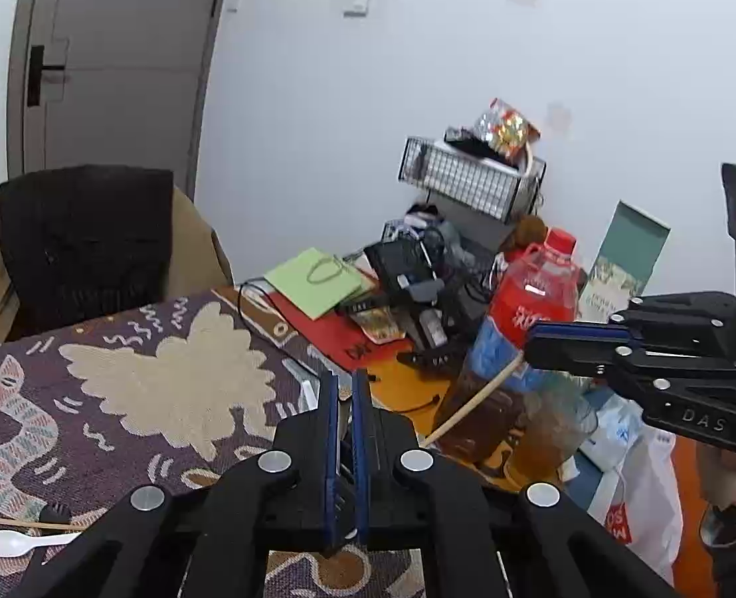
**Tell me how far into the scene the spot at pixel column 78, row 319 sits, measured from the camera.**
Maybe 19.7in.

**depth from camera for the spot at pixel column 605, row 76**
Estimated at 24.1in.

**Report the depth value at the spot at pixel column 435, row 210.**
Its depth is about 36.7in.

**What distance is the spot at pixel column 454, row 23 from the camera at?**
The camera is 30.8in from the spot at pixel column 454, row 23.

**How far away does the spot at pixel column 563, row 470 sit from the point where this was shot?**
It's about 19.2in away.

